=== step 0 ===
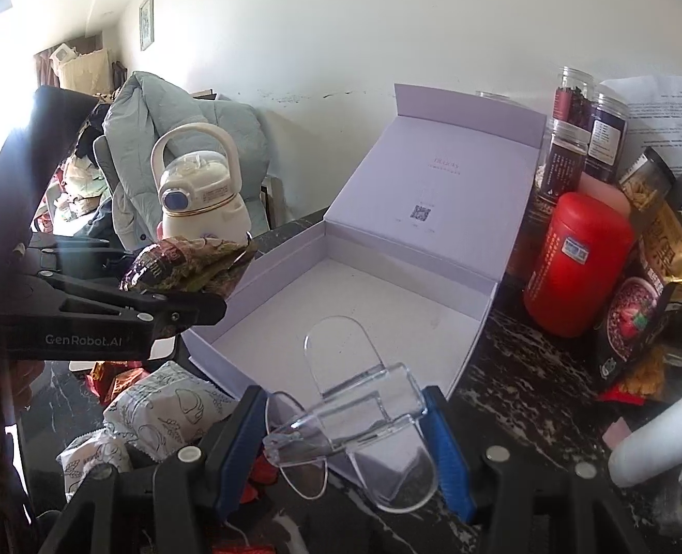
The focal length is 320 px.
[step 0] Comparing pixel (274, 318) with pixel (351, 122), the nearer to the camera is pixel (274, 318).
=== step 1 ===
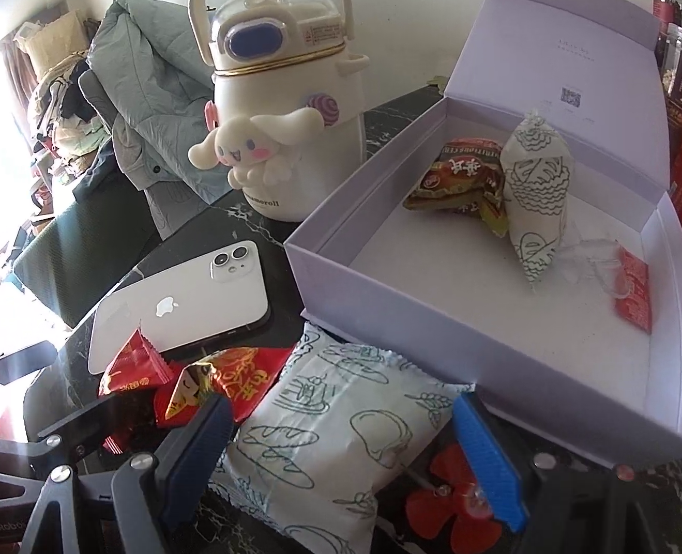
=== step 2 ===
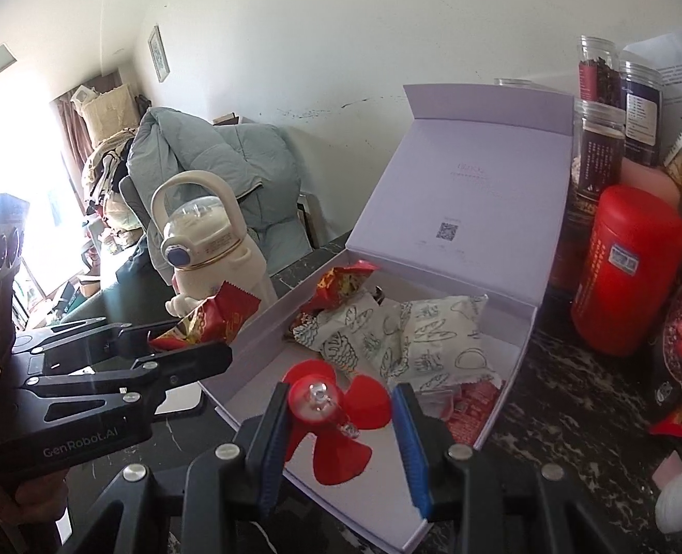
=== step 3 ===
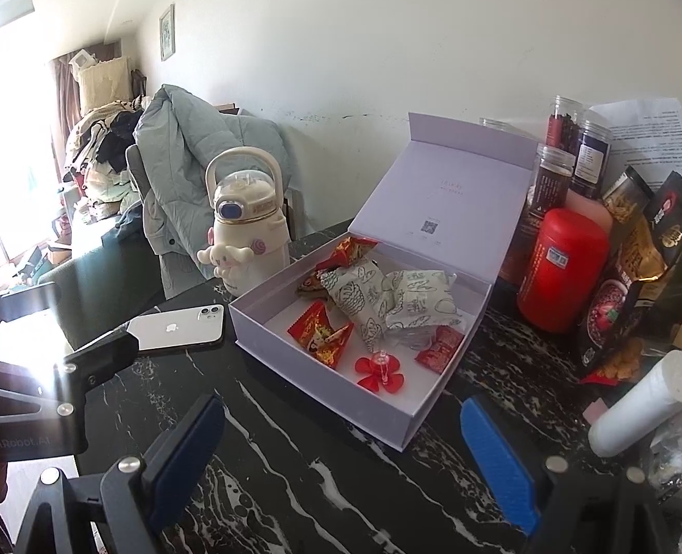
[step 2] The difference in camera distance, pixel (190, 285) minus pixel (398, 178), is -9 cm.
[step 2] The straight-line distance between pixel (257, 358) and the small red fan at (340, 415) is 23 cm.
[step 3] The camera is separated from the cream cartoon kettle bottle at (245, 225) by 36 cm.
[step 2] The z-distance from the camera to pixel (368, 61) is 56 cm.
